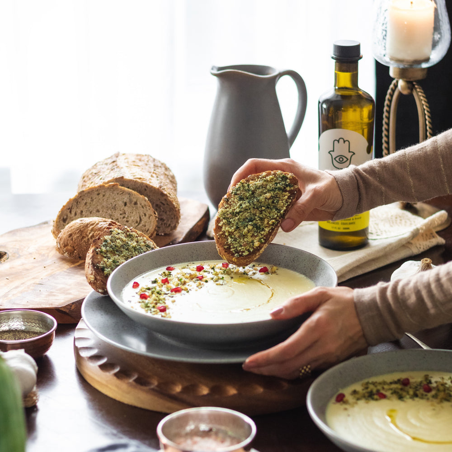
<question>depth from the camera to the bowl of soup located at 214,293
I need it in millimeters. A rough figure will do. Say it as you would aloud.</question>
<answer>nine hundred seventy-nine millimetres</answer>
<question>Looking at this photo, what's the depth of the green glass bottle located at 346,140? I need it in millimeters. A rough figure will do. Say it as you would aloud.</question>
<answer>one thousand one hundred sixty-seven millimetres</answer>
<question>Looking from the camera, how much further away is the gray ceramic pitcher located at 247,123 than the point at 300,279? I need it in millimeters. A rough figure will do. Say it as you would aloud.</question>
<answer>two hundred thirty-four millimetres</answer>
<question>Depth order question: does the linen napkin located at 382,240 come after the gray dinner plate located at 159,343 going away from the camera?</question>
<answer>yep</answer>
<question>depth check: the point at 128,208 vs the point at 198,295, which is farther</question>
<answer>the point at 128,208</answer>
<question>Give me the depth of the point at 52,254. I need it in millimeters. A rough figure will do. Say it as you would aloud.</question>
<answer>one thousand two hundred forty-seven millimetres</answer>
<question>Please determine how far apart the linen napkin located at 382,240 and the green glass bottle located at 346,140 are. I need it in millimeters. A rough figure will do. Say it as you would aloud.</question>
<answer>one hundred fifty millimetres</answer>
